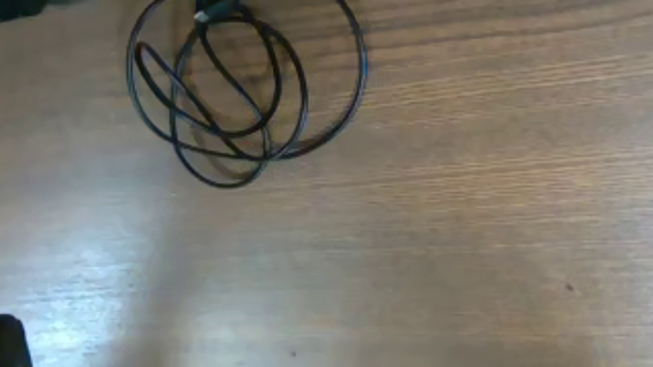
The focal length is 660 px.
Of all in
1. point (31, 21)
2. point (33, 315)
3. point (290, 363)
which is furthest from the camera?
point (33, 315)

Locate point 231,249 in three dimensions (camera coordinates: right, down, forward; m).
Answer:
(-0.060, 0.041, 0.435)

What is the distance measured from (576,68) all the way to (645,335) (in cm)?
15.8

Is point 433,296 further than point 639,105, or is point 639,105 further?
point 433,296

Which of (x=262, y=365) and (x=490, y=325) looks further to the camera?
(x=262, y=365)

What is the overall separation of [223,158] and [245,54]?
2.71 inches

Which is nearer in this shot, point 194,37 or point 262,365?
point 194,37

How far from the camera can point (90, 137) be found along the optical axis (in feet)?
1.43

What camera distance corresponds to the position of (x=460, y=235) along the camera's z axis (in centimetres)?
38.1

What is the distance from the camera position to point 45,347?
0.53 m

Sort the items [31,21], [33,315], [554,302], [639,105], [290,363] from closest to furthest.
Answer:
1. [639,105]
2. [554,302]
3. [31,21]
4. [290,363]
5. [33,315]

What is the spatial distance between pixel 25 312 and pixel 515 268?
1.194 ft

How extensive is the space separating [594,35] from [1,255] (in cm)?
43.3

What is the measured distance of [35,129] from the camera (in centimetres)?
44.6

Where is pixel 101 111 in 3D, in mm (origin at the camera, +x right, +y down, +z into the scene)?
(-143, -47, 424)

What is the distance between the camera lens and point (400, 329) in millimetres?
418

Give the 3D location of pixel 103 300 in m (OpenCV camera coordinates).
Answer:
(-0.158, 0.082, 0.487)

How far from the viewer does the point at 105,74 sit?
41.3 cm

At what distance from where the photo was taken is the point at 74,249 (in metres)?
0.48

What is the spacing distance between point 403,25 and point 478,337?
0.19m

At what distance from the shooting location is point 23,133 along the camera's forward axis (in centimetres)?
45.1

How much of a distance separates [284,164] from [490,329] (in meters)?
0.16

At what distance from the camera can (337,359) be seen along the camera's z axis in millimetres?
443
